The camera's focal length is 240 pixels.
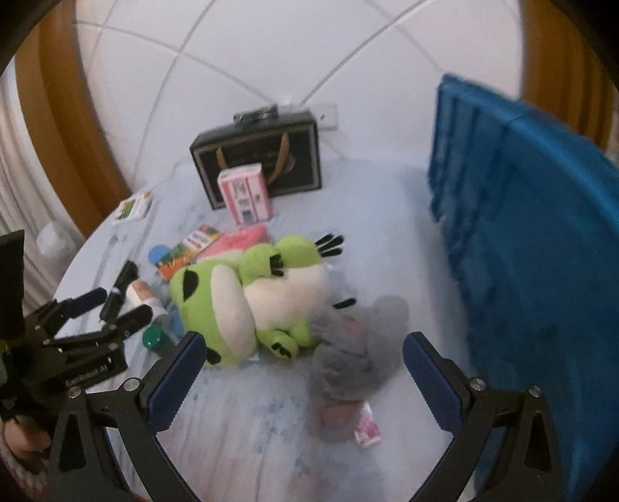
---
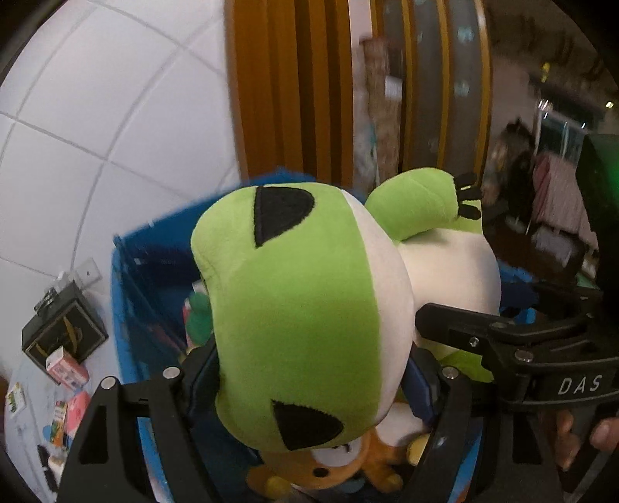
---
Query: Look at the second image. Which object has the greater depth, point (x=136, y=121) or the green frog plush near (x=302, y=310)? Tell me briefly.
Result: My answer is point (x=136, y=121).
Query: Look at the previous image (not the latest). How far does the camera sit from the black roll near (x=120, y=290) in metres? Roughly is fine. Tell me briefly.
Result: I'd say 0.39 meters.
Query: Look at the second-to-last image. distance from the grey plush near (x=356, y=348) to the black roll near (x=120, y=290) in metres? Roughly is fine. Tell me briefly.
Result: I get 0.47 meters.
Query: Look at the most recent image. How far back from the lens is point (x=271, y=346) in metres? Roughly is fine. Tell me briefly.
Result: The camera is 0.07 meters from point (x=271, y=346).
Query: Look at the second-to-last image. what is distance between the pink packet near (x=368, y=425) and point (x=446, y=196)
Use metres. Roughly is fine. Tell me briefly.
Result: About 0.32 meters, straight-line.
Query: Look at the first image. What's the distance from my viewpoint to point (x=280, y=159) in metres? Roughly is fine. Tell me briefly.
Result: It's roughly 0.46 meters from the lens.
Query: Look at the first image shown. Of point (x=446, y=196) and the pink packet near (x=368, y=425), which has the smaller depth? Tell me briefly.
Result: The pink packet near (x=368, y=425), by the look of it.
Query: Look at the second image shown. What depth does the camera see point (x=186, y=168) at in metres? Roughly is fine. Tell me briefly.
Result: Roughly 0.67 meters from the viewpoint.
